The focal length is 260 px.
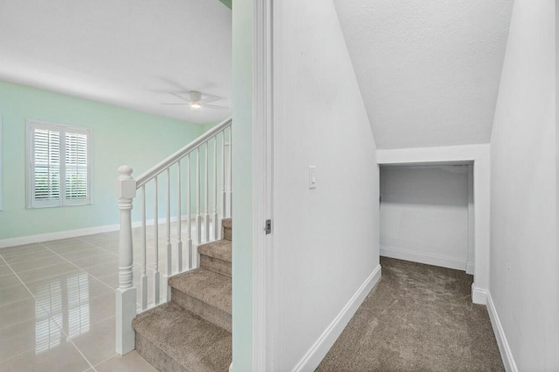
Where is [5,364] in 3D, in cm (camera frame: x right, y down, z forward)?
(-158, 103, 147)

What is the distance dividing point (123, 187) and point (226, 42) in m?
2.08

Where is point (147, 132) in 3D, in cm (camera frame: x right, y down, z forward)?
(-294, -118, 571)

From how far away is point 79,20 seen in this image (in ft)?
7.80

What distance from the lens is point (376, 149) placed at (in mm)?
2564

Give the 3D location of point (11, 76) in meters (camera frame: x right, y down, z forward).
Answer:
(-3.87, -1.58, 3.69)

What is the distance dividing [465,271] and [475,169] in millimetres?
1362

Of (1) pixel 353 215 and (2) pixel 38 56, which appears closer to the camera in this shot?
(1) pixel 353 215

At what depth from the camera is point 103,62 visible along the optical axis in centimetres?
321

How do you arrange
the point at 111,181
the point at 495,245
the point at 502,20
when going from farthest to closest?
the point at 111,181 > the point at 495,245 > the point at 502,20

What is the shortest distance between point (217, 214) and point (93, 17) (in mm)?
2116

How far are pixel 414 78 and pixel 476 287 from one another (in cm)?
179

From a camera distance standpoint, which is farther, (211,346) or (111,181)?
(111,181)

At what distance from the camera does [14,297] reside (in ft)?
7.48

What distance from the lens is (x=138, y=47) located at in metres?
2.87

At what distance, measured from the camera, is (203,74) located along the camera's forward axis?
11.9 ft

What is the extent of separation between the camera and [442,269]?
9.62 ft

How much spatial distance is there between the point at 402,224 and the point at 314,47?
2676 mm

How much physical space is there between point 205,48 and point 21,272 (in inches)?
130

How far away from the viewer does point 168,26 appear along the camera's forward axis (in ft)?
8.19

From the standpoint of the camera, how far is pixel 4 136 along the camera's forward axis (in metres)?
3.90

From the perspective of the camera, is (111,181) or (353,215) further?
(111,181)

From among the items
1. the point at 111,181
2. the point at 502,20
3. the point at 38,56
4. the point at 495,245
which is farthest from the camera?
the point at 111,181
